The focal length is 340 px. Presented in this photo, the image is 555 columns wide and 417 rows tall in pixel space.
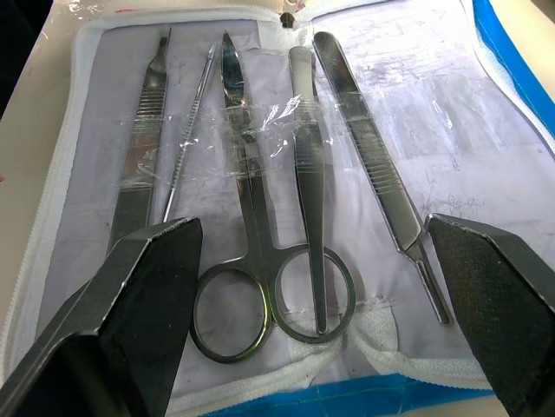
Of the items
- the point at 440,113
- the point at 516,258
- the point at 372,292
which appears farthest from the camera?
the point at 440,113

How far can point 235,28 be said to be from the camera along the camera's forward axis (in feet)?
0.496

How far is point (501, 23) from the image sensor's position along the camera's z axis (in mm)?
145

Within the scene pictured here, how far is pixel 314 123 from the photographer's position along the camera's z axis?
12.0 centimetres

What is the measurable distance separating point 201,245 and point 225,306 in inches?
0.75

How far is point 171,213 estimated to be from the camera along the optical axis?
107mm

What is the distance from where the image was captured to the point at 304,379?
83 millimetres

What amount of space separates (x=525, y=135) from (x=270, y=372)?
109 millimetres

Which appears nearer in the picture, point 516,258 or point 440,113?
point 516,258

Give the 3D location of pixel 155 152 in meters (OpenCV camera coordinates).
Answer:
(-0.042, -0.018, 0.118)

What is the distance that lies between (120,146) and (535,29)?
6.88 inches

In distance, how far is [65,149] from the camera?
0.121 meters

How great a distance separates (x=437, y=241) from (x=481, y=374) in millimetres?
33

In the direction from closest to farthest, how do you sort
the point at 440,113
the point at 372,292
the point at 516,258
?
the point at 516,258 → the point at 372,292 → the point at 440,113

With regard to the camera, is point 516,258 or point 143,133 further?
point 143,133

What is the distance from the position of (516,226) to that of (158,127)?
0.121m

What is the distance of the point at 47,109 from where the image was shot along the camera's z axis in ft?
0.434

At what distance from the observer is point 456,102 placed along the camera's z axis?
0.399 feet

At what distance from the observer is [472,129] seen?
11.5 cm

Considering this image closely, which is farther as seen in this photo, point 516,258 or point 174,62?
point 174,62

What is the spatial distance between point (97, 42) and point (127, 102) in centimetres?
4.7

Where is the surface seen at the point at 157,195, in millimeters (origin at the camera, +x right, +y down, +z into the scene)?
(-38, -3, 109)

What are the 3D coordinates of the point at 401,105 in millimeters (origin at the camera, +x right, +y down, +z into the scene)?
(46, -36, 125)
